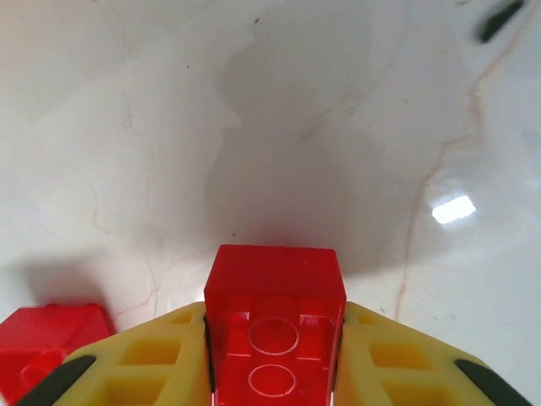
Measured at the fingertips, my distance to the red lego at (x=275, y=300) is 1 inch.
